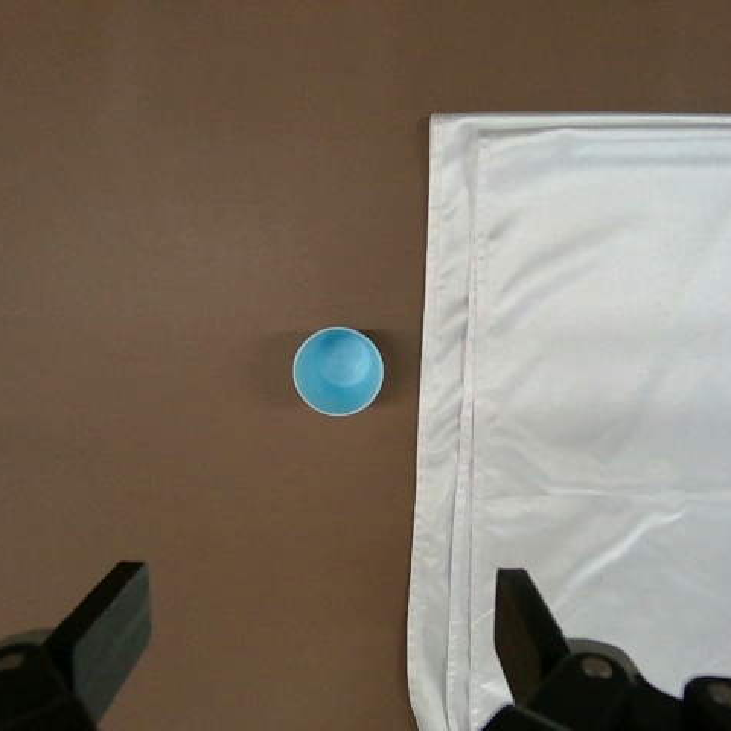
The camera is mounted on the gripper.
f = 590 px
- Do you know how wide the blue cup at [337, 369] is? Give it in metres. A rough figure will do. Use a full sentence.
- The blue cup at [337, 369] is roughly 0.08 m across.
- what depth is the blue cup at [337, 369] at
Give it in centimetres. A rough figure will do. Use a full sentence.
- The blue cup at [337, 369] lies at roughly 58 cm from the camera.
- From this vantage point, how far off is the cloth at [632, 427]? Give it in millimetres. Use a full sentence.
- The cloth at [632, 427] has a depth from the camera of 582 mm.
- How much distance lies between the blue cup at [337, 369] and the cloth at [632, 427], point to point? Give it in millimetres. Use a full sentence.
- Taking depth into account, the blue cup at [337, 369] and the cloth at [632, 427] are 298 mm apart.
